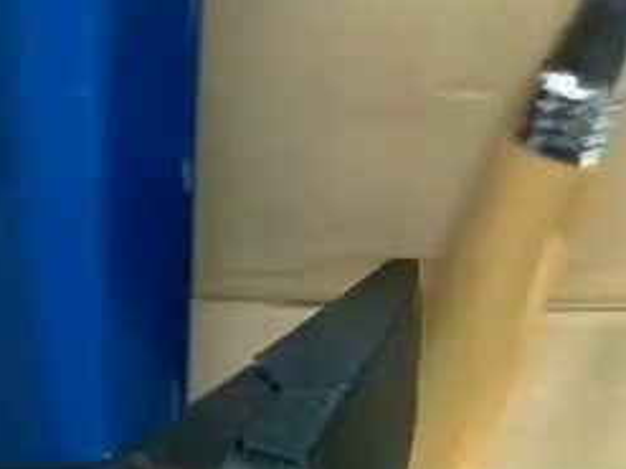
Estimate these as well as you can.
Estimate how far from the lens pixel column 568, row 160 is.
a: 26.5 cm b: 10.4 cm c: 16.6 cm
b: 10.4 cm
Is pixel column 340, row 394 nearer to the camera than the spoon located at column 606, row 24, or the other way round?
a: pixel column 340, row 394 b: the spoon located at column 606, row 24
a: pixel column 340, row 394
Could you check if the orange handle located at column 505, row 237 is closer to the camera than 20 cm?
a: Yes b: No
a: Yes
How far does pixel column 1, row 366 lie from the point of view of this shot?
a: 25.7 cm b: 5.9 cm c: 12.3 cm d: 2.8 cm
c: 12.3 cm
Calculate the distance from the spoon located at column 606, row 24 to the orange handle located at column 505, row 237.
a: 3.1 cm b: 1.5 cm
a: 3.1 cm
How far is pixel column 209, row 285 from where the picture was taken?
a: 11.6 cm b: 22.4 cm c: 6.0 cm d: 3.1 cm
a: 11.6 cm
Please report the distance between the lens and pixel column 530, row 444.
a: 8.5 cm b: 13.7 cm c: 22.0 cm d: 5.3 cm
b: 13.7 cm
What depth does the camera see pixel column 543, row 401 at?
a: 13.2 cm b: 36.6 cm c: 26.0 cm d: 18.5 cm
a: 13.2 cm
